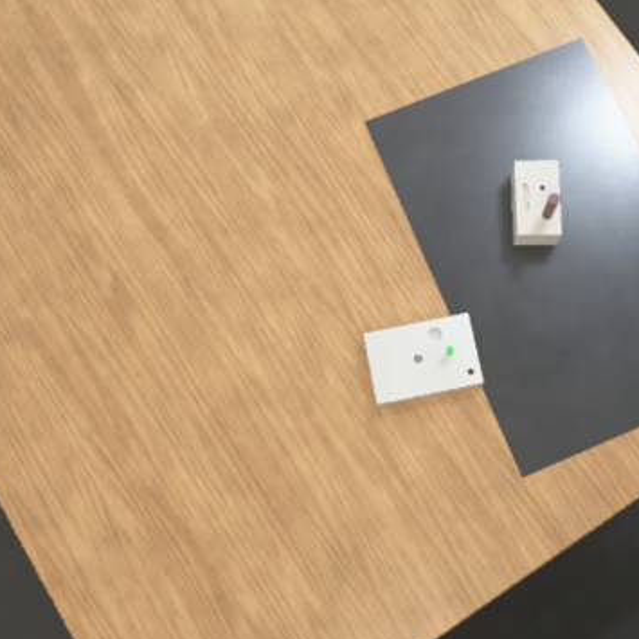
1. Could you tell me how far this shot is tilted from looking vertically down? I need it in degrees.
14
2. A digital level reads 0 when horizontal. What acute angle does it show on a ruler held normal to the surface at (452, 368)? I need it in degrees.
90
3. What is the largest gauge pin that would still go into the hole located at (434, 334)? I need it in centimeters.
1.8
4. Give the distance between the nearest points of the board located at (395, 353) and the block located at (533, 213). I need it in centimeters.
11.2
